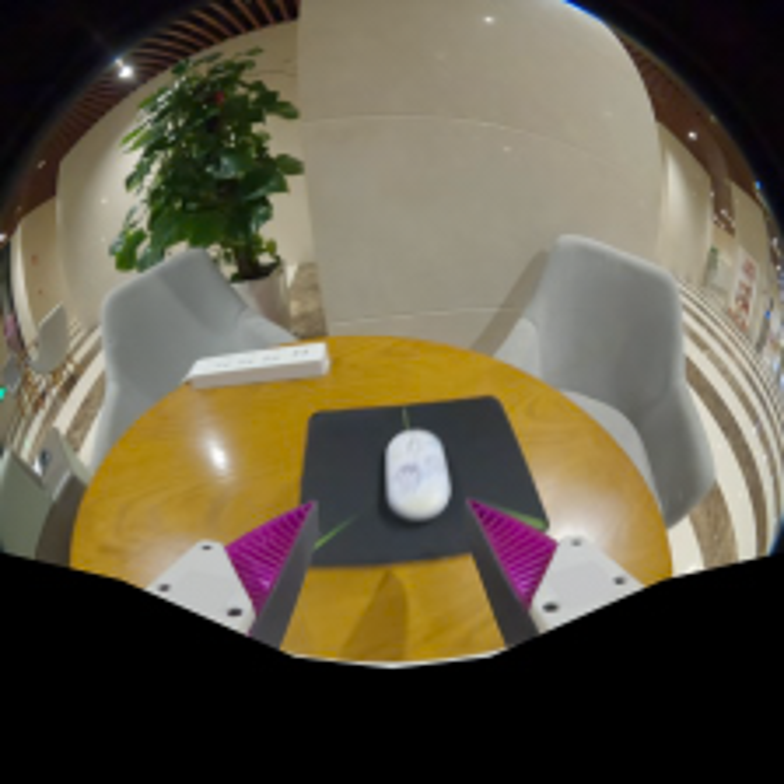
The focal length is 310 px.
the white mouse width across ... 2.2 inches
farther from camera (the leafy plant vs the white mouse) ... the leafy plant
